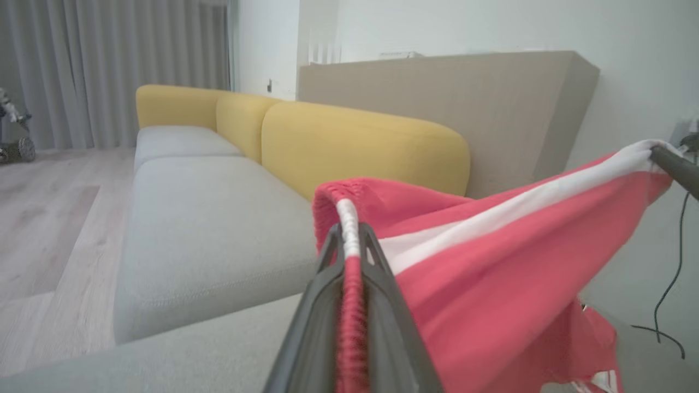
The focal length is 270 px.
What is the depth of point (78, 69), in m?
2.44
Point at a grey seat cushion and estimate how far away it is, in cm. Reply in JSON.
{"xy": [164, 141], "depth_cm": 166.1}
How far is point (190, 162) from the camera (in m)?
1.23
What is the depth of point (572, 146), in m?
0.83
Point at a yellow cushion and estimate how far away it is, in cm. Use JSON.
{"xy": [329, 143], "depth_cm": 93.6}
